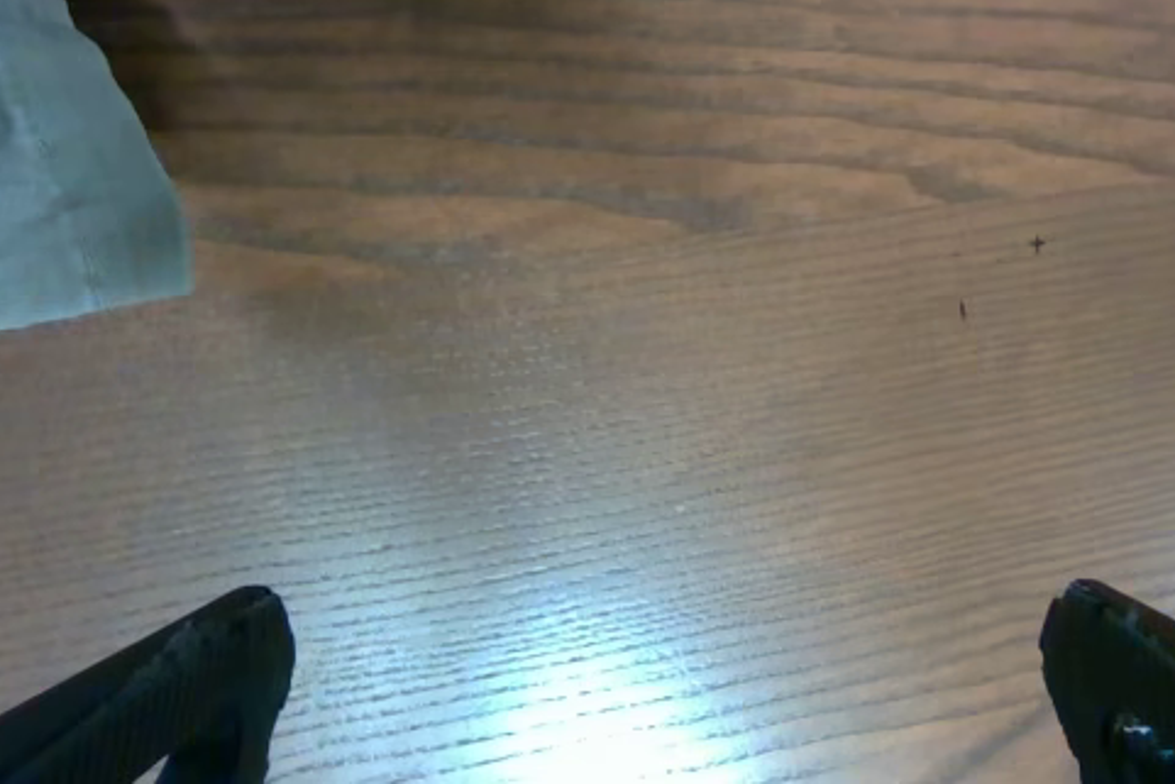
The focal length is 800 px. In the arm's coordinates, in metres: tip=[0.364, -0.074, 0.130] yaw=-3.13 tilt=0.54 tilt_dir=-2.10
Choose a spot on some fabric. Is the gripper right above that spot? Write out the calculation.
Fabric: pixel (32, 213)
Spot straight below the gripper: (524, 458)
Error right in the image ≈ -0.095 m
Error up in the image ≈ 0.056 m
Image right, in the arm's axes = (cos(yaw), sin(yaw)) = (cos(-3.13), sin(-3.13)) = (-1.000, -0.012)
Image up, in the arm's axes = (-sin(yaw), cos(yaw)) = (0.012, -1.000)
Move = error right × image right + error up × image up = -0.095 × (-1.000, -0.012) + 0.056 × (0.012, -1.000) = (0.096, -0.055) m
Goal = tip + move = (0.364, -0.074) + (0.096, -0.055) = (0.460, -0.129) m
Distance to move = √(0.096² + (-0.055)²) = 0.111 m
Lined up (within 0.02 m)? 0.111 ≥ 0.02, so no
